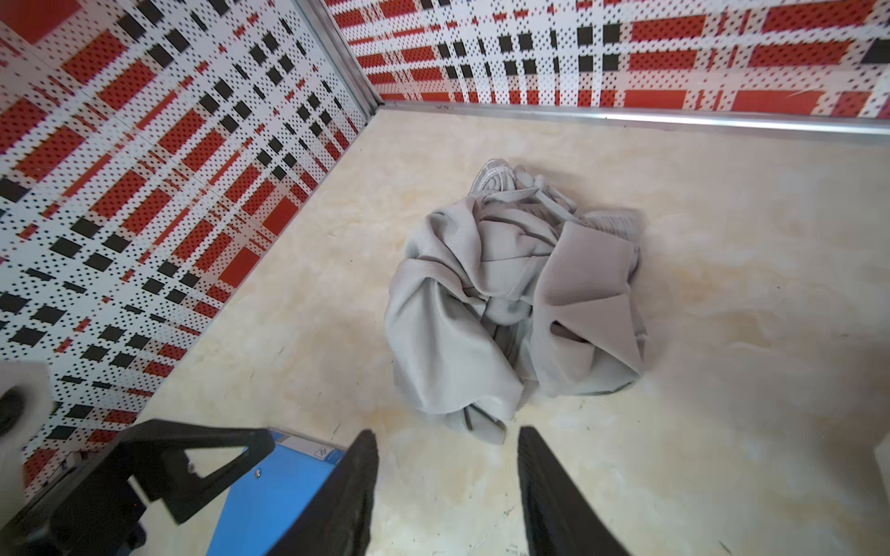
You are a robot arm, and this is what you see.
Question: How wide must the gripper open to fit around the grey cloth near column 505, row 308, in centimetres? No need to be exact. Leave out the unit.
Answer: 19

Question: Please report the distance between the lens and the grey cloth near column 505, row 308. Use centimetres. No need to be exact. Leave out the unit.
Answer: 25

